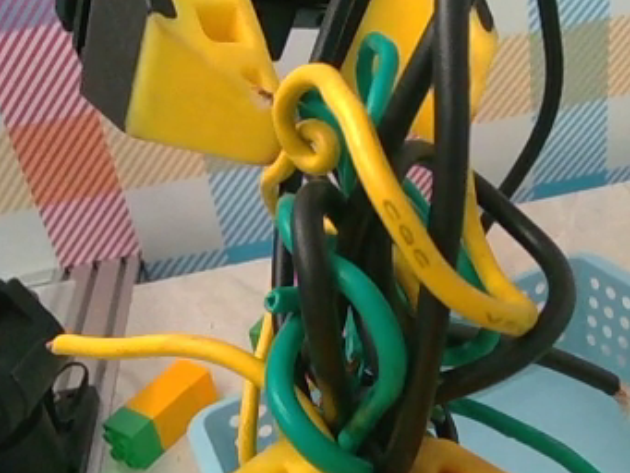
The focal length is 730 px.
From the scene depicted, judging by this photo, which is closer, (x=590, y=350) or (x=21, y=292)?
(x=21, y=292)

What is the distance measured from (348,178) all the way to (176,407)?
1.519ft

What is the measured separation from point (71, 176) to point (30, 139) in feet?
0.170

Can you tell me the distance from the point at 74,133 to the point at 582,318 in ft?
1.639

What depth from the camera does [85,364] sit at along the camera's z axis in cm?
62.6

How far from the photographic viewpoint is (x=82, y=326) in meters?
0.682

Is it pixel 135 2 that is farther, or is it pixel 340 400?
pixel 135 2

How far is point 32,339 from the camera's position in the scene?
0.449 metres

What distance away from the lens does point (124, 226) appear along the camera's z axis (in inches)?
30.35

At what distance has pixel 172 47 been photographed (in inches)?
6.19

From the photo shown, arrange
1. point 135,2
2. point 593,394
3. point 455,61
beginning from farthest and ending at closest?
point 593,394 → point 135,2 → point 455,61

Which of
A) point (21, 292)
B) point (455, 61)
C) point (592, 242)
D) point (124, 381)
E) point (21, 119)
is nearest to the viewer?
point (455, 61)

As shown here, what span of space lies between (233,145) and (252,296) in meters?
0.519

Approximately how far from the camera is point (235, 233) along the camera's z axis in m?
0.789

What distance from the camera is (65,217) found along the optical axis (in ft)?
2.487

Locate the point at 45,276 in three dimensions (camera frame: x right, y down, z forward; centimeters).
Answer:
(-28.0, 4.1, 77.3)

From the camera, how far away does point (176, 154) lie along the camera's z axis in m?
0.739

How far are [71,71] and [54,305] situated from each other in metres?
0.225

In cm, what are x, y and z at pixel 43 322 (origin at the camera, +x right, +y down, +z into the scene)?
(-16.8, 5.3, 46.1)

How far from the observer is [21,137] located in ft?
2.344

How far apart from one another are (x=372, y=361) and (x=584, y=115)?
76.0cm

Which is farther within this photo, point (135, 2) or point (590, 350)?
point (590, 350)

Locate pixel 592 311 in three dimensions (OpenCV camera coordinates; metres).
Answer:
(0.194, 0.052, 0.498)
